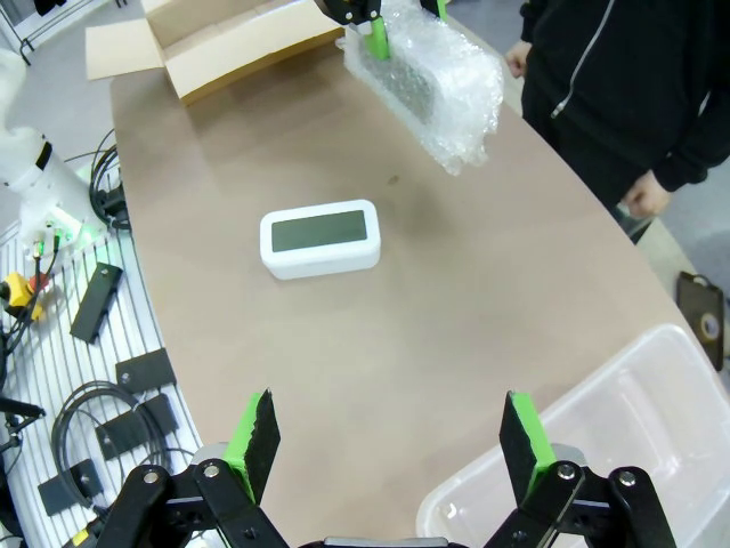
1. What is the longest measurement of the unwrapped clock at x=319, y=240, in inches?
4.9 inches, roughly.
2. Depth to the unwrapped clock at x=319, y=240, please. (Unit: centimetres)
About 41.7 centimetres from the camera.
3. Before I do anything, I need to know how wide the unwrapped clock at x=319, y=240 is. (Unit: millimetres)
My estimate is 73 millimetres.
